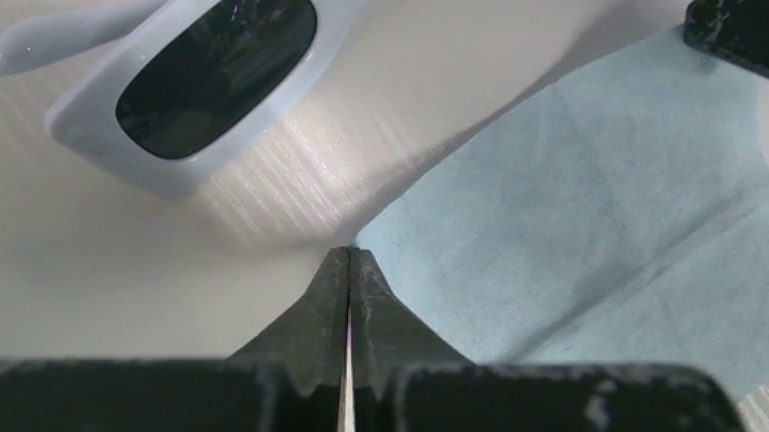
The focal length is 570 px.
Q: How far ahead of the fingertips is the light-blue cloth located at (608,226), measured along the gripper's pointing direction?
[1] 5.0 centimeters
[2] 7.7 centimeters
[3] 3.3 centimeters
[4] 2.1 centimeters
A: [4] 2.1 centimeters
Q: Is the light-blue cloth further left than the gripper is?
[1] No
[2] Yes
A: [1] No
